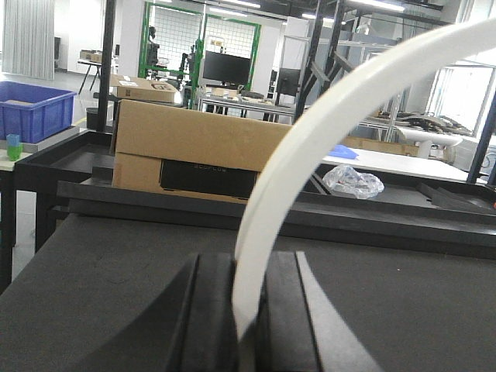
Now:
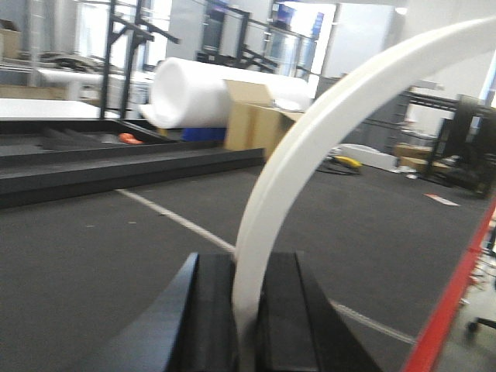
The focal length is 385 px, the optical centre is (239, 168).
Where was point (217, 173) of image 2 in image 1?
hidden
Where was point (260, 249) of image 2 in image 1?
moved
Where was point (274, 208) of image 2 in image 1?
moved
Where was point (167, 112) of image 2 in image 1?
hidden
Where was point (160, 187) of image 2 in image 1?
hidden
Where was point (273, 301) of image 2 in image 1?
on the gripper
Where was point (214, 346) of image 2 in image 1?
on the gripper
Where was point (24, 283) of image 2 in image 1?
[126, 286]
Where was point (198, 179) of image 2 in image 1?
hidden
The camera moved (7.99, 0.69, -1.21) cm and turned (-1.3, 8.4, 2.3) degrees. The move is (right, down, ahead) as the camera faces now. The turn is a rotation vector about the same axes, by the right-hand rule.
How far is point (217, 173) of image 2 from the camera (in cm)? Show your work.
Same point in image 1: hidden, so can't triangulate
Depth by eye ≈ 151.0 cm
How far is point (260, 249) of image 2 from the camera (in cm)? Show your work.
Same point in image 1: it moved, so can't triangulate
Depth by eye ≈ 9.5 cm
